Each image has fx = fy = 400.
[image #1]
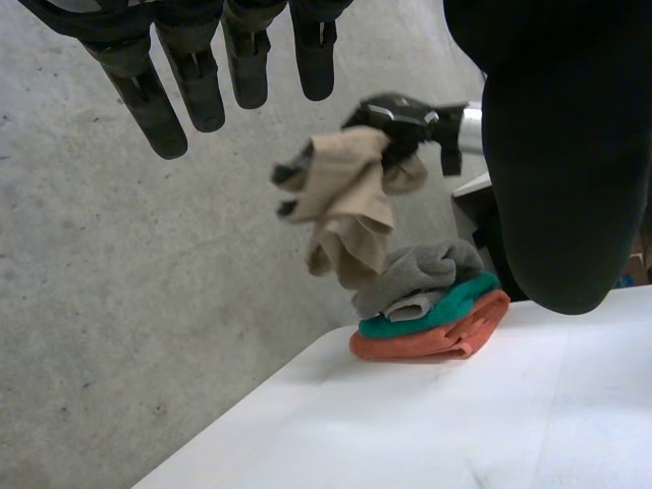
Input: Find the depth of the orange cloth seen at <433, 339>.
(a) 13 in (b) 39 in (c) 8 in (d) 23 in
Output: d
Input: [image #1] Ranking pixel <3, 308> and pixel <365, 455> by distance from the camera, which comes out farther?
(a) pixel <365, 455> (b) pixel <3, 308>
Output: b
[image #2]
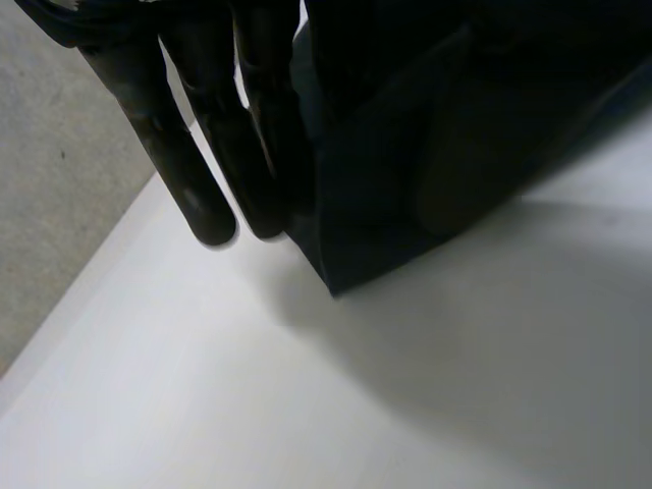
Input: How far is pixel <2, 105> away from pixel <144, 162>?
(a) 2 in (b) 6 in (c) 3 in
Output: b
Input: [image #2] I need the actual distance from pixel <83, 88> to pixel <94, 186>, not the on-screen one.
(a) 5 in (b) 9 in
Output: a
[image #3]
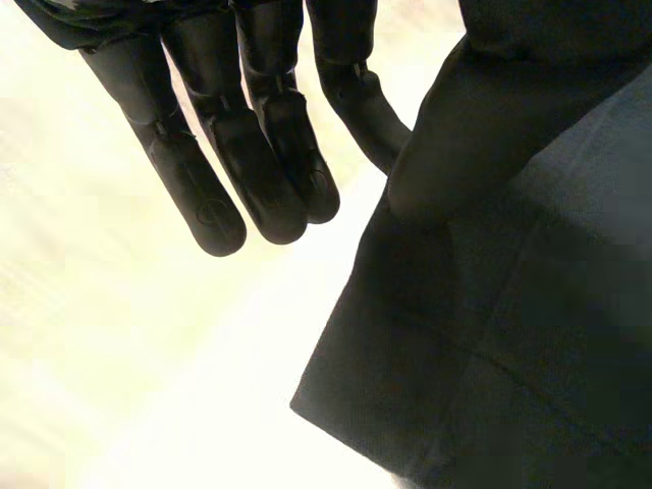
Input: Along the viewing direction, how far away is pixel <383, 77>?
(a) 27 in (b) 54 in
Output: a
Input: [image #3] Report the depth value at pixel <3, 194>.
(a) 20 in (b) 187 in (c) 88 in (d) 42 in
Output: a
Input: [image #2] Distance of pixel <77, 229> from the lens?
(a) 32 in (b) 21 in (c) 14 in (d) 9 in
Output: b
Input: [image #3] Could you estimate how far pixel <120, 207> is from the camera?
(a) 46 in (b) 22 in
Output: b
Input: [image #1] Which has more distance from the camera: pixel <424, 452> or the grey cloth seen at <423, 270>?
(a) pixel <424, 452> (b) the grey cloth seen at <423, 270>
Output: b
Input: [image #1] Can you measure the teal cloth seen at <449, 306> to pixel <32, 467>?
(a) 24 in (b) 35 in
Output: a
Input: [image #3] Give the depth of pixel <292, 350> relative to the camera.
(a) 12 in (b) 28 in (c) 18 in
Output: c
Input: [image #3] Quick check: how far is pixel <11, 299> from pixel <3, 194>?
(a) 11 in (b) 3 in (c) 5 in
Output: c
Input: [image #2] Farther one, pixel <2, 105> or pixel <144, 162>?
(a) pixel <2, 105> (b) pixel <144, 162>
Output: b
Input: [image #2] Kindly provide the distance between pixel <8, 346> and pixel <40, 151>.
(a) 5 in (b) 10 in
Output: b
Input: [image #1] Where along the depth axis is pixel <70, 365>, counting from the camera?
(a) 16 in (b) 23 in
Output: b
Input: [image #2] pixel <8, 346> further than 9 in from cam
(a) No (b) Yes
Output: b
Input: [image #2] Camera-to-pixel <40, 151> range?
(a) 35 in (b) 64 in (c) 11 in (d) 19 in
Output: d
